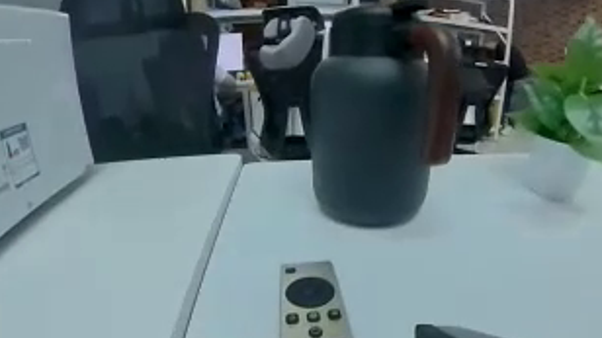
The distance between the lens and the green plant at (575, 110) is 249 mm.
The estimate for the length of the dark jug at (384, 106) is 211 mm.
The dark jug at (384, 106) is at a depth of 253 mm.
